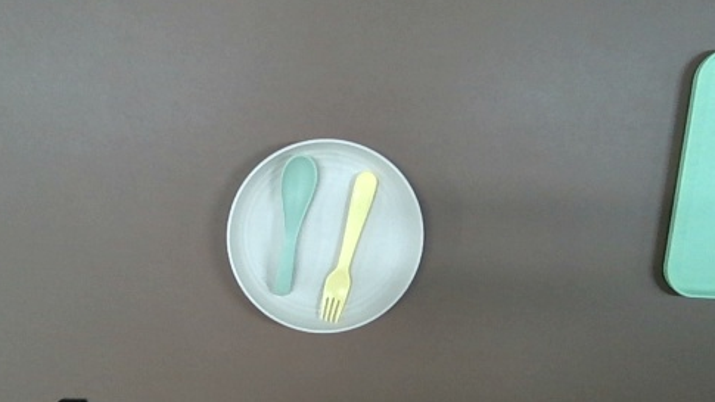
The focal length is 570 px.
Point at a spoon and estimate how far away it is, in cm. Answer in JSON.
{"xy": [298, 178], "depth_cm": 57.8}
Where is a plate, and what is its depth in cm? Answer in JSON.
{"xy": [386, 259], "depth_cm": 60.2}
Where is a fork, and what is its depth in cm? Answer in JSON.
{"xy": [338, 284], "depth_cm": 60.1}
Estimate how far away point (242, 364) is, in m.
0.617
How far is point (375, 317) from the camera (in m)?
0.591
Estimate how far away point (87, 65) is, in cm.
56.5
